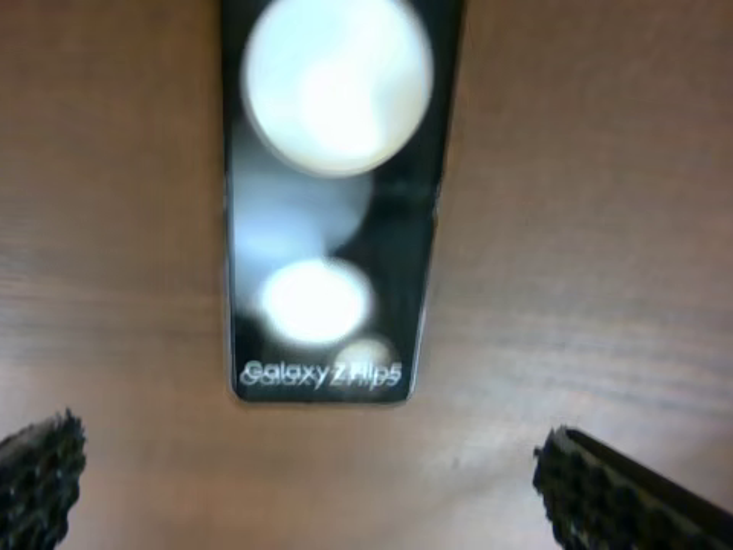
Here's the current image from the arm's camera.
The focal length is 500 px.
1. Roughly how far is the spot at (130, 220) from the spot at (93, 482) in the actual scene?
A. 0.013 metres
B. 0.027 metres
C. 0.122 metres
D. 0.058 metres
C
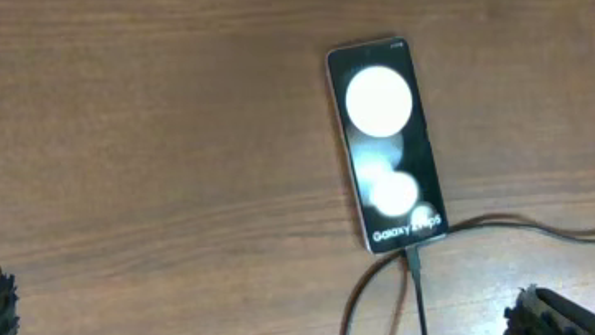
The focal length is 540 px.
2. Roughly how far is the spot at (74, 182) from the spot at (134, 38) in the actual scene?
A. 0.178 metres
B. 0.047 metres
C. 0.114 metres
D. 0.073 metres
C
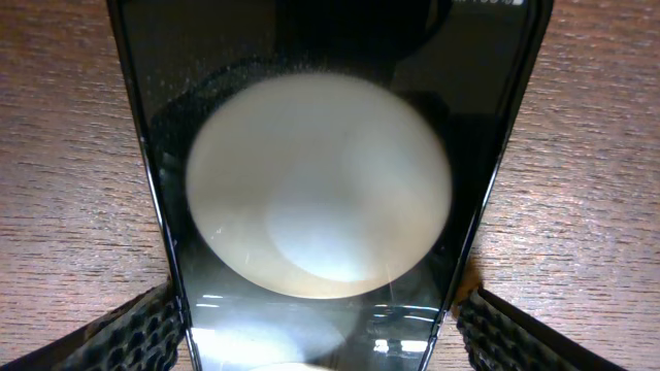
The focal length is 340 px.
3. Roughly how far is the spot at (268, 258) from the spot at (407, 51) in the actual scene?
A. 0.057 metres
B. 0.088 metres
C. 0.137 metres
A
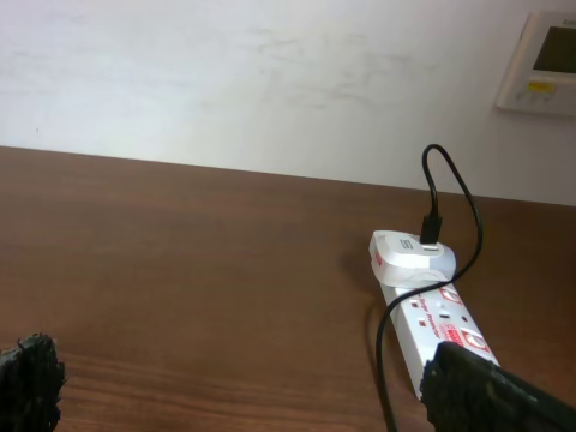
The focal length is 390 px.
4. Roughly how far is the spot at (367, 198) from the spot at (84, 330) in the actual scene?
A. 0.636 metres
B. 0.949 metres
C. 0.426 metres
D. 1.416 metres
C
